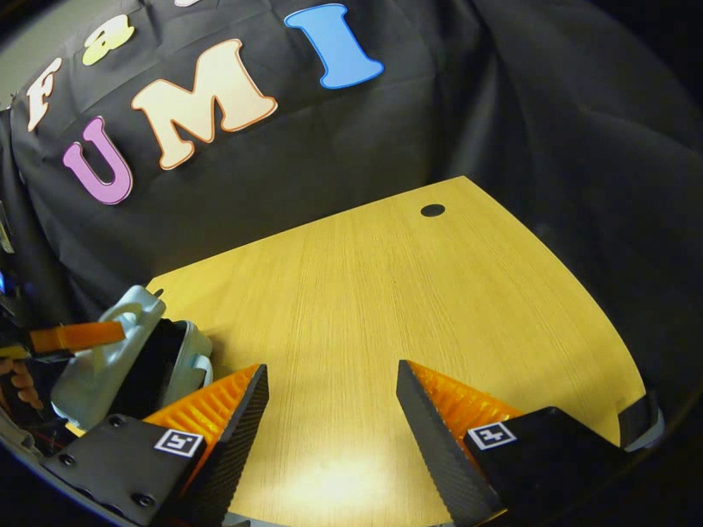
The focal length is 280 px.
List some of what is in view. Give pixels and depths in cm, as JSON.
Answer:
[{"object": "yellow wooden worktop", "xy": [398, 310], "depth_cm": 41.2}]

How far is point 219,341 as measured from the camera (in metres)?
0.468

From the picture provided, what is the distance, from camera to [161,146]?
56.8 cm

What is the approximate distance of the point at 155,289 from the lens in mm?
751

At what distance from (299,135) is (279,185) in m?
0.162

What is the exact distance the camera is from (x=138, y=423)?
60mm

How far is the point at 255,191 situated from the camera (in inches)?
27.63

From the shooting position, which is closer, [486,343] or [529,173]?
[486,343]

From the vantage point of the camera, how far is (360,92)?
568 millimetres

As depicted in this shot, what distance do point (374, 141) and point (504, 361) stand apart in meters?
0.630

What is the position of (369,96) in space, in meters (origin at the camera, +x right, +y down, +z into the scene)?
(0.056, -0.473, 0.575)

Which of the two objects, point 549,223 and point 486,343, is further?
point 549,223

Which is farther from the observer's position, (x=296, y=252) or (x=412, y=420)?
(x=296, y=252)

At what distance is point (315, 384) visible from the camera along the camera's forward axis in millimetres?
344

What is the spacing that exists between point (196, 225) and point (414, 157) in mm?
673

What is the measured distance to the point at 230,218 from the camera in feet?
2.428

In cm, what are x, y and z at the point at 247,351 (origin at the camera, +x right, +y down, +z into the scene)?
(-17.3, 17.2, 42.7)

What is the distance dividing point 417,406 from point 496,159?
0.837 meters
